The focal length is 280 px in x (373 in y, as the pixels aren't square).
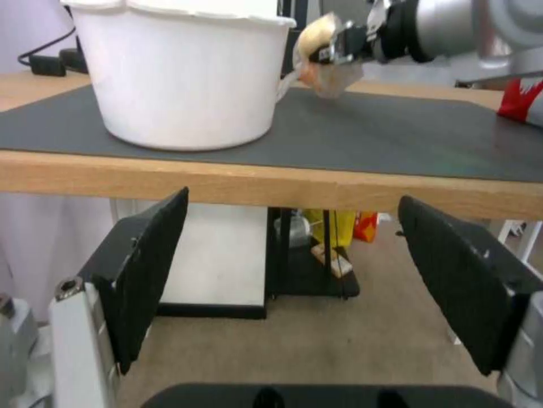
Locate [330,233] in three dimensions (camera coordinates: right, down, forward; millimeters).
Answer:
(317, 108, 1452)

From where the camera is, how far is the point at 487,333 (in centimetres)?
7.8

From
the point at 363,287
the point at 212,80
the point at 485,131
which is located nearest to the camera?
the point at 212,80

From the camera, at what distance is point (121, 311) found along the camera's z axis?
8.1cm

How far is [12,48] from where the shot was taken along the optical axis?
0.77 meters

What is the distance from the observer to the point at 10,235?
0.99 m

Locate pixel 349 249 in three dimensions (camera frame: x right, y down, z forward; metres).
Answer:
(0.477, 0.197, 1.650)

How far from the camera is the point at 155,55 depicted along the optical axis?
226mm

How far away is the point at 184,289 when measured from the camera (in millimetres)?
1159

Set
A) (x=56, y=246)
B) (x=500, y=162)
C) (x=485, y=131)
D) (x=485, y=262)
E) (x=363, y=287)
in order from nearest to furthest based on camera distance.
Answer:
1. (x=485, y=262)
2. (x=500, y=162)
3. (x=485, y=131)
4. (x=56, y=246)
5. (x=363, y=287)

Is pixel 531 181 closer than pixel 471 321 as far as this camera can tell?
No

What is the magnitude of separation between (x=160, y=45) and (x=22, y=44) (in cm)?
86.0

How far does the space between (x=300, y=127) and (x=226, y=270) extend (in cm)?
85.0

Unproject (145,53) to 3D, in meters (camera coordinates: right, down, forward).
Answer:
(-0.105, -0.095, 0.227)

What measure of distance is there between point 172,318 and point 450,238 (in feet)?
4.08

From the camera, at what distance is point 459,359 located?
1129 mm

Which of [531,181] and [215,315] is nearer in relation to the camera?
[531,181]

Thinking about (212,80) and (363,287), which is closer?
(212,80)

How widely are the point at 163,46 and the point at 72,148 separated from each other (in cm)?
12.8

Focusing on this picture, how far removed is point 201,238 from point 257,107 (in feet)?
2.81

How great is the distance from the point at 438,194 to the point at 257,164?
6.85 inches

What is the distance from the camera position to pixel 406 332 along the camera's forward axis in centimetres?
121.2

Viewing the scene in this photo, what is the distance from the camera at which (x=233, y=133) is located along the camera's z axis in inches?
11.08
